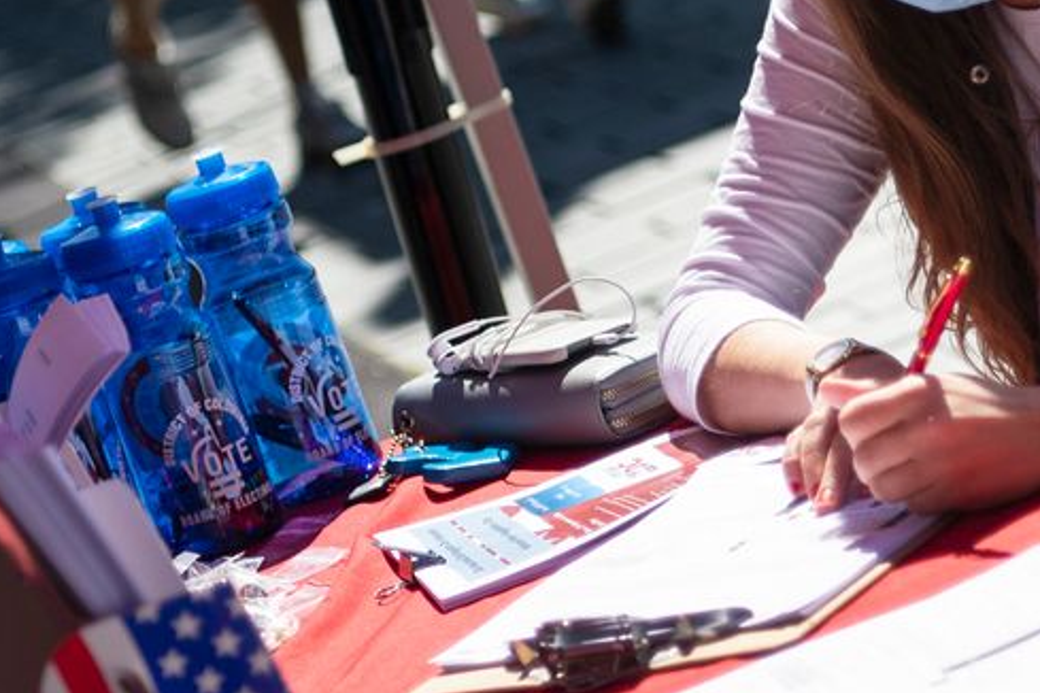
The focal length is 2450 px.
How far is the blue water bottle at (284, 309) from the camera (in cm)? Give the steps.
Opposite edges: (207, 152), (342, 494)
Physical size ≈ 34.9 cm
Size in pixels = √((342 - 207)² + (494 - 152)²) = 368 px
Distance = focal length · physical size / size in pixels = 2450 · 34.9 / 368 = 232.4 cm
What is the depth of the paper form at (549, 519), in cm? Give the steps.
Opposite edges: (391, 566), (722, 449)
Physical size ≈ 30.0 cm
Size in pixels = √((722 - 391)² + (566 - 449)²) = 351 px
Distance = focal length · physical size / size in pixels = 2450 · 30.0 / 351 = 209.4 cm
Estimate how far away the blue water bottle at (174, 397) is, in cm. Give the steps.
Opposite edges: (81, 192), (222, 556)
Physical size ≈ 35.9 cm
Size in pixels = √((222 - 81)² + (556 - 192)²) = 390 px
Distance = focal length · physical size / size in pixels = 2450 · 35.9 / 390 = 225.5 cm
